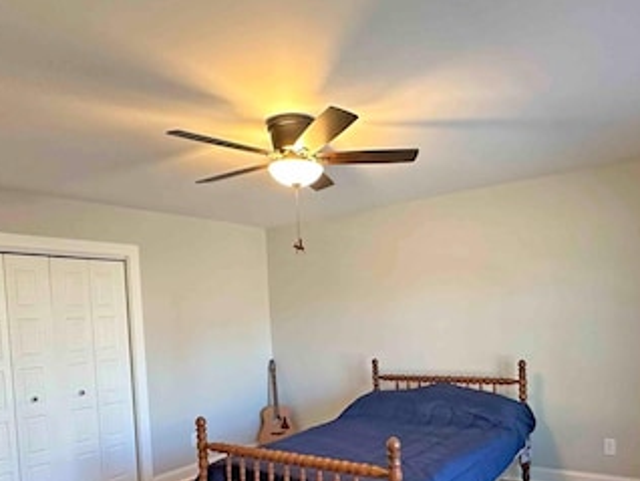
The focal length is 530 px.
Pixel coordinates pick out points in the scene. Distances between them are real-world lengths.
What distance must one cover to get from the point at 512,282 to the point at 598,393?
106cm

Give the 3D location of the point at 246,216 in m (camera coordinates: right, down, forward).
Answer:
(-0.66, -0.17, 5.13)

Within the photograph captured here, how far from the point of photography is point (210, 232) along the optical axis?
5226mm

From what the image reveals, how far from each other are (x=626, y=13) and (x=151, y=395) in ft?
13.8

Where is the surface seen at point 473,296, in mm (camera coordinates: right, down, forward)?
(1289, 485, 4249)

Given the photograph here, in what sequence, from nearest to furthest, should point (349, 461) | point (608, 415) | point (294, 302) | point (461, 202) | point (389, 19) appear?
point (389, 19)
point (349, 461)
point (608, 415)
point (461, 202)
point (294, 302)

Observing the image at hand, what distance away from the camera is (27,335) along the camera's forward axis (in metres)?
3.93

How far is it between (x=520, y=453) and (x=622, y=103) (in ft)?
8.17

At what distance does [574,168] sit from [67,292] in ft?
12.7

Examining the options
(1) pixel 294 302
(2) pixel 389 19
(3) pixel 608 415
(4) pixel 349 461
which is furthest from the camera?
(1) pixel 294 302

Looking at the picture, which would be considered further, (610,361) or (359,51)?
(610,361)

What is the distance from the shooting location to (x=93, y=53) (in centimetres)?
212

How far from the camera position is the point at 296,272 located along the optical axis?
5.47 meters

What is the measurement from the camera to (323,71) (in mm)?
2239

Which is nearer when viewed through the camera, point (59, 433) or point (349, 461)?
point (349, 461)

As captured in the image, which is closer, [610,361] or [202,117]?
[202,117]

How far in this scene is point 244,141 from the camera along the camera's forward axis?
304cm

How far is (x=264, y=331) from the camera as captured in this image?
5581 millimetres

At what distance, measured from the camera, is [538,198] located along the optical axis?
4.03 metres

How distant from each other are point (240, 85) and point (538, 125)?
158cm

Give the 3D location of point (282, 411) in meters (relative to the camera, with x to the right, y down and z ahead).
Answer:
(-0.38, 1.81, 5.35)

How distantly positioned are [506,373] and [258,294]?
2697 mm

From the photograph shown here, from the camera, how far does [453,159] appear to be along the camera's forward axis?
350cm
